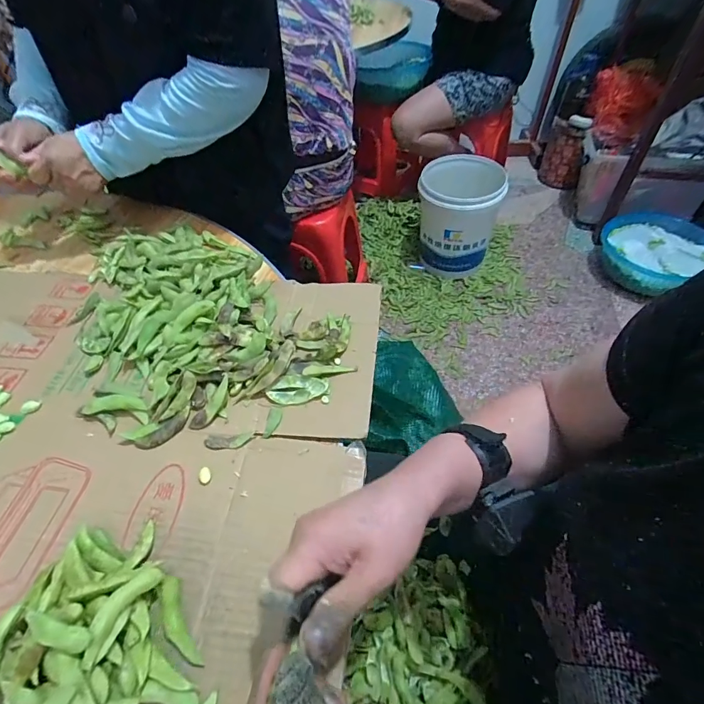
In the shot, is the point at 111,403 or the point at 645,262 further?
the point at 645,262

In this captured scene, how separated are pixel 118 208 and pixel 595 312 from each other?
1462 millimetres

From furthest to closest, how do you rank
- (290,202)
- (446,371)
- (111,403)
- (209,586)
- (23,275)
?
(446,371)
(290,202)
(23,275)
(111,403)
(209,586)

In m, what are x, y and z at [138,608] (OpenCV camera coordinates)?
(-0.156, 0.188, 0.295)

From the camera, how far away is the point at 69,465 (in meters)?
0.391

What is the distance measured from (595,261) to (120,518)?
5.647ft

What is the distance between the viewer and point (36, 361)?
0.474 m

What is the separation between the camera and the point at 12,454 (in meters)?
0.397

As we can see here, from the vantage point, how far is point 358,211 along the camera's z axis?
1.805 metres

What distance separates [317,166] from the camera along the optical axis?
1.024m

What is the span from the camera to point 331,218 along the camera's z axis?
115.5 centimetres

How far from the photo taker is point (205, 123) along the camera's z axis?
1.726ft

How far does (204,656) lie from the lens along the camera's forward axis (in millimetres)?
293

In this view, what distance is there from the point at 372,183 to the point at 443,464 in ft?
5.563

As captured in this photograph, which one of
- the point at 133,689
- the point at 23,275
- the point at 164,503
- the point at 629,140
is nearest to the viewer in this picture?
the point at 133,689

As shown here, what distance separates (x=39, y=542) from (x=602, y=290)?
169.2 centimetres

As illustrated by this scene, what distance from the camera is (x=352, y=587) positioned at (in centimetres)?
23.8

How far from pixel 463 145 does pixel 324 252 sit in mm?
876

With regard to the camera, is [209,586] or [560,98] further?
[560,98]

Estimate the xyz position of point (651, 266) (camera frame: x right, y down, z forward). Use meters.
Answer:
(1.024, -0.291, 1.381)

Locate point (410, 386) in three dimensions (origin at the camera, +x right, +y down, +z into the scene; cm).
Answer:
(14.5, 8.5, 100.8)

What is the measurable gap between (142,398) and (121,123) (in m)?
0.369

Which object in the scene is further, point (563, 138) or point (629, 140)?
point (563, 138)
